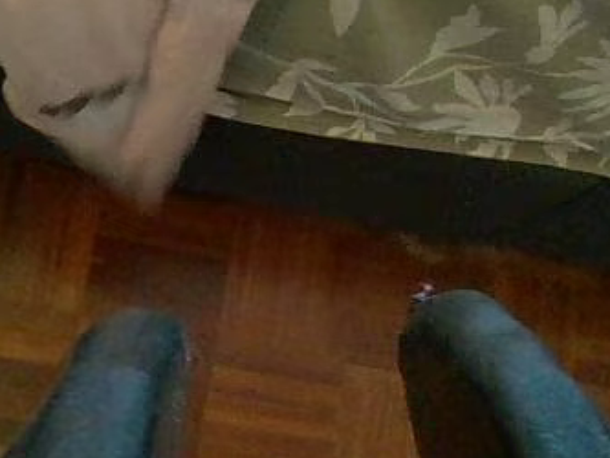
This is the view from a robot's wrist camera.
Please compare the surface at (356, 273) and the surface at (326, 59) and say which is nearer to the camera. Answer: The surface at (326, 59)
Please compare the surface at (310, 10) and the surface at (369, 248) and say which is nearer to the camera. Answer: The surface at (310, 10)
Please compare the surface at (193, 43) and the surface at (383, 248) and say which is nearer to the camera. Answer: The surface at (193, 43)
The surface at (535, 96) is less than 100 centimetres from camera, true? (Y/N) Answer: Y
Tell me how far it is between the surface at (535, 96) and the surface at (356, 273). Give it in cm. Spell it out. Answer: Thirty-five centimetres
